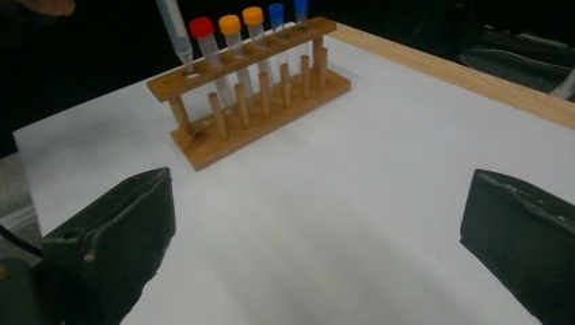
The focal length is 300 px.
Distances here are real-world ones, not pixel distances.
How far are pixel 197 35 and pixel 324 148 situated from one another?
0.578ft

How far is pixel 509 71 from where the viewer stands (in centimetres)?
154.5

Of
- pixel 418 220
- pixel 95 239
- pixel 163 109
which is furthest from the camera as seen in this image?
pixel 163 109

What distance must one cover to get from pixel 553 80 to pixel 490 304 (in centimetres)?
178.3

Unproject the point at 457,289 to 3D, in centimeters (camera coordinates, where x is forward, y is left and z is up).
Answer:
(22.0, -12.8, -9.6)

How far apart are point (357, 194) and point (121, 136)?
0.994ft

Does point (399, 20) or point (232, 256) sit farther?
point (399, 20)

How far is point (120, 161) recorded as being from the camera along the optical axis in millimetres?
344

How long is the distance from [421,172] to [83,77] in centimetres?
54.6

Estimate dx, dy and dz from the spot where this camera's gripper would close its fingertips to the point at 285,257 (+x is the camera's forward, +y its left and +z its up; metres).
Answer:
(0.135, 0.010, -0.074)

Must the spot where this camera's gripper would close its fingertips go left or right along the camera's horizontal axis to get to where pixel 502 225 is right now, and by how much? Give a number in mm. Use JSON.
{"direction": "right", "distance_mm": 45}

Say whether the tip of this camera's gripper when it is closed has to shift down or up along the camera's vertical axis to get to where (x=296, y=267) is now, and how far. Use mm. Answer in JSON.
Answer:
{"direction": "down", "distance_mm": 80}

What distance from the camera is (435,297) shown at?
21.7cm

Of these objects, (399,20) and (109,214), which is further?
(399,20)

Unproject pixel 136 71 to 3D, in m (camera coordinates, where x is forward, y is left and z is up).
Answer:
(0.552, 0.284, 0.172)

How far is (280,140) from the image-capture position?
353mm

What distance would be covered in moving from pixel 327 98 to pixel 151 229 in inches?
13.68

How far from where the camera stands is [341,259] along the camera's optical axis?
24.3cm

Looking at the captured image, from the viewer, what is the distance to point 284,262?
0.245m

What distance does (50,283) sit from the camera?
54mm

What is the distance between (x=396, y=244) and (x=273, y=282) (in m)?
0.108

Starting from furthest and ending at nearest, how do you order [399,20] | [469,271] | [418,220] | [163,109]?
1. [399,20]
2. [163,109]
3. [418,220]
4. [469,271]

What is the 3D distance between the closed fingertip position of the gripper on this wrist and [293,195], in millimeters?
183

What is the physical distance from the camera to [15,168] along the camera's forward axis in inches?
50.21

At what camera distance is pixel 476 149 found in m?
0.320

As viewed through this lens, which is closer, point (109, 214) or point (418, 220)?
point (109, 214)

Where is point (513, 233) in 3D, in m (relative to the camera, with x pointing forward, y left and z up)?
(0.070, -0.054, -0.017)
